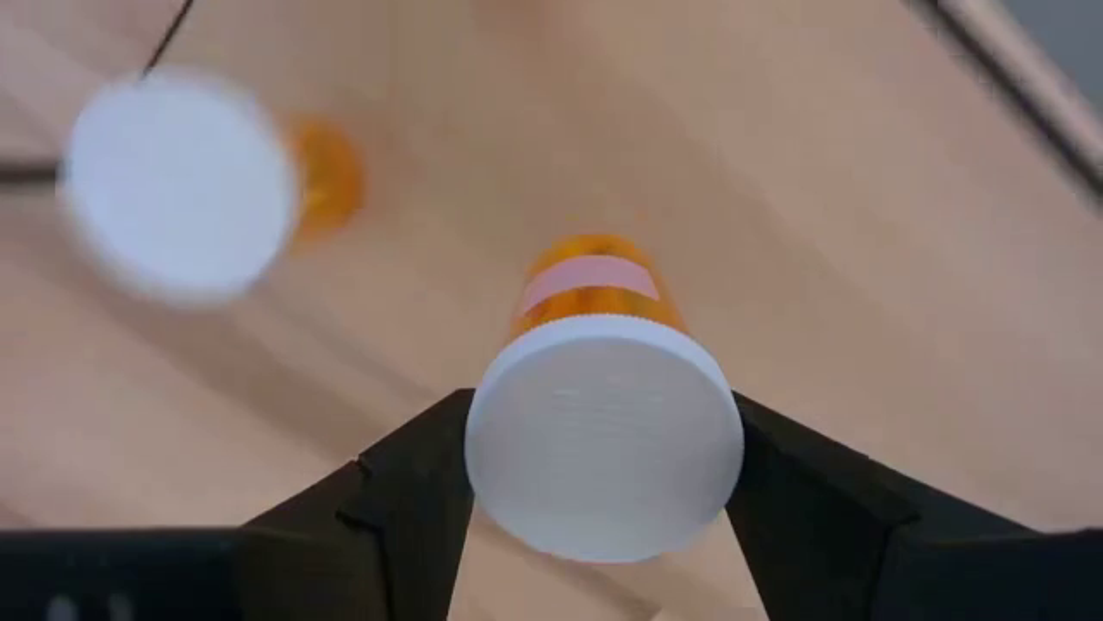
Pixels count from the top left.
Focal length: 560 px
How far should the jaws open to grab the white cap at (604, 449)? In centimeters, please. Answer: Roughly 4.4 cm
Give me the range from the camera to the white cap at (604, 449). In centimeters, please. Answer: Roughly 8.7 cm
